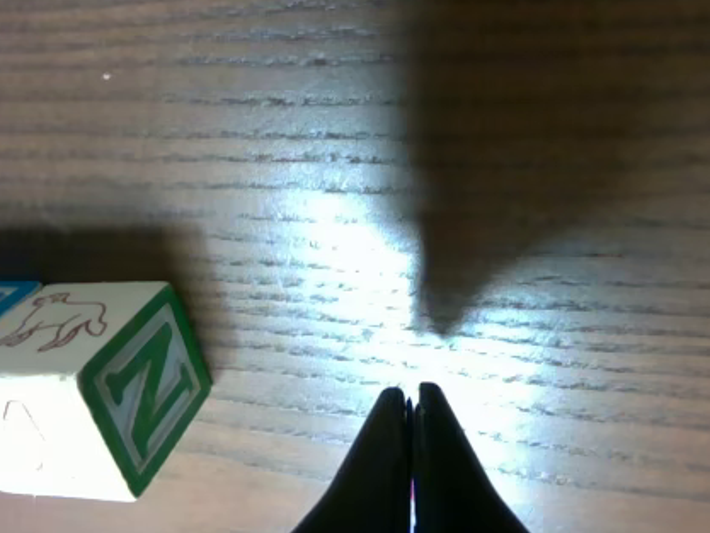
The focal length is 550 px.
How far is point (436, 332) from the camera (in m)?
0.106
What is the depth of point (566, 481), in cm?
11.8
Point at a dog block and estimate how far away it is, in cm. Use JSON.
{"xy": [68, 394], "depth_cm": 8.8}
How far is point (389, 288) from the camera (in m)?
0.103
